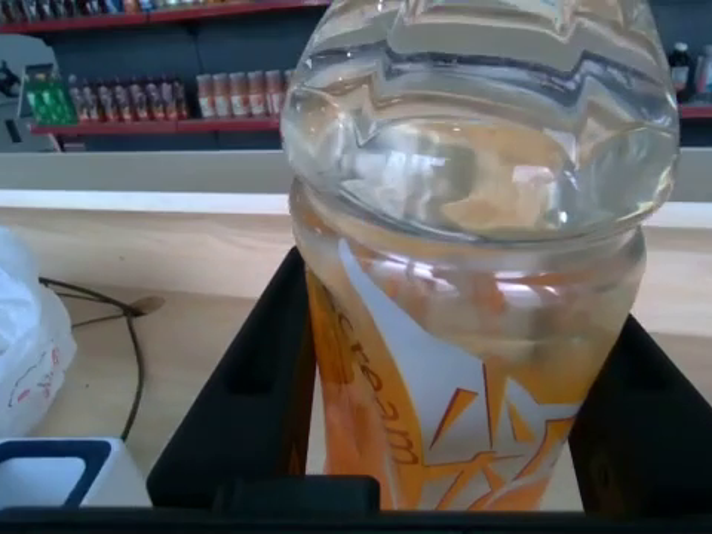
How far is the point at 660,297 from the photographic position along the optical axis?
1.431ft

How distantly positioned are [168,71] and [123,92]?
238 mm

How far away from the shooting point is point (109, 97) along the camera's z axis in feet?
6.48

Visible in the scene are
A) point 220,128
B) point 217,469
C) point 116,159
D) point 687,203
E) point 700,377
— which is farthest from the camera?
point 220,128

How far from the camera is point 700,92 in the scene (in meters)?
1.40

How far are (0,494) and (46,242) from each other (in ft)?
1.48

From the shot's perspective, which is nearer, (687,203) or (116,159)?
(687,203)

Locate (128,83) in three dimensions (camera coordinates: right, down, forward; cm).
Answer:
(-87.8, -71.2, 196.7)

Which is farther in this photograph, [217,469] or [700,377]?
[700,377]

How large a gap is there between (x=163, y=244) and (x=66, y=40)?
1993 mm

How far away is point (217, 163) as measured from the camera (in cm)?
51.1

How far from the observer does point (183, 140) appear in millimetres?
2090

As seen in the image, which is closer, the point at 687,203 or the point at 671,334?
the point at 687,203

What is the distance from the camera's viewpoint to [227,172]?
1.549ft

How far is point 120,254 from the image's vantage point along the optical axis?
0.66 m

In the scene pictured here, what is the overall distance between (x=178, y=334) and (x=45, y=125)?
1.85 m

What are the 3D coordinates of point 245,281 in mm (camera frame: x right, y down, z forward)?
(-134, 17, 614)

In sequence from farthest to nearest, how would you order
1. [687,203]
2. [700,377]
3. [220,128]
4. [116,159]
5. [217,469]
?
[220,128] > [116,159] > [700,377] > [687,203] > [217,469]

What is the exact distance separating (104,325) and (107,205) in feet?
0.64

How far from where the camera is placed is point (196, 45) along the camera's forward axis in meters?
2.06

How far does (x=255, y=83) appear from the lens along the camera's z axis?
192.7cm

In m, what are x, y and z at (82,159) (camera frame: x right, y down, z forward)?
(-0.309, -0.122, 0.579)

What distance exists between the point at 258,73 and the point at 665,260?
1.80 meters
